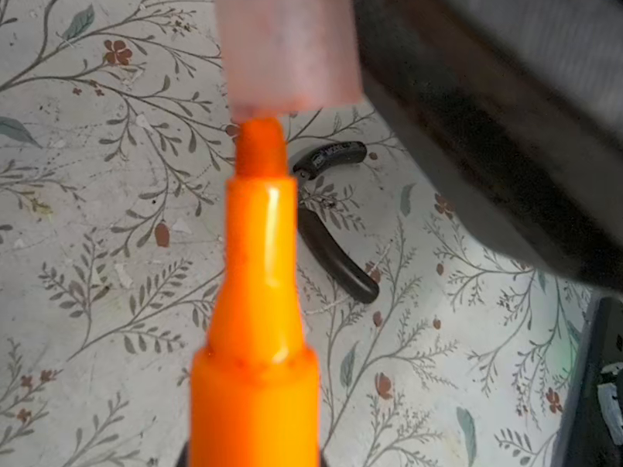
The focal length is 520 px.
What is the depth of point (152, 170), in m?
0.24
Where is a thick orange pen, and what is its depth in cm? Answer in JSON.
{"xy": [254, 351], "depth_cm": 5.8}
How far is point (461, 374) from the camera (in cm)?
29.3
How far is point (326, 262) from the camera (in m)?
0.27
